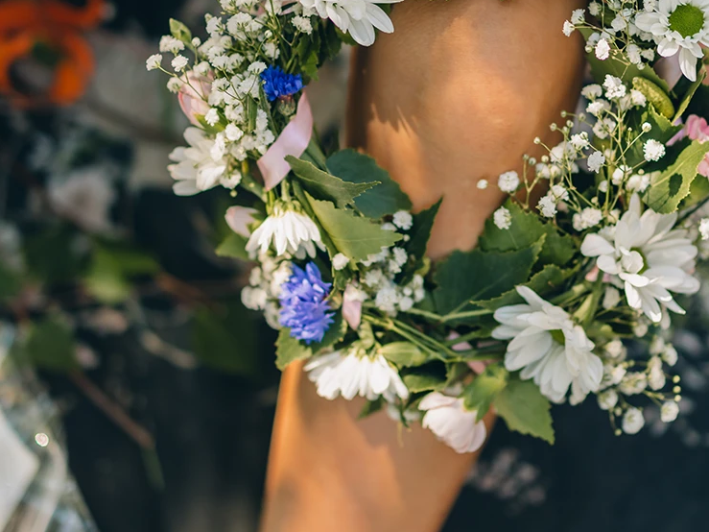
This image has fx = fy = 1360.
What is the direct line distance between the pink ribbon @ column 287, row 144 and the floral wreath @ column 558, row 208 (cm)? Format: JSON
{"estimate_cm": 10.8}
